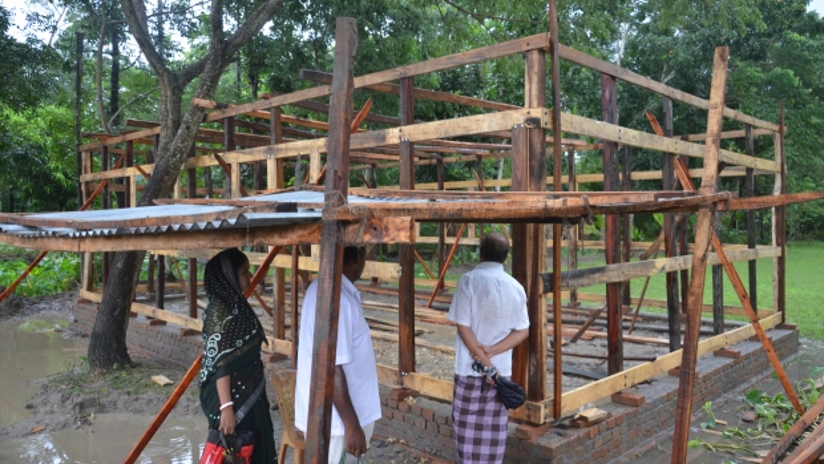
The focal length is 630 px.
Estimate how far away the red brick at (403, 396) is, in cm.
522.3
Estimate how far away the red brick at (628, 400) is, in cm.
517.6
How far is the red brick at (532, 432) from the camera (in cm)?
425.8
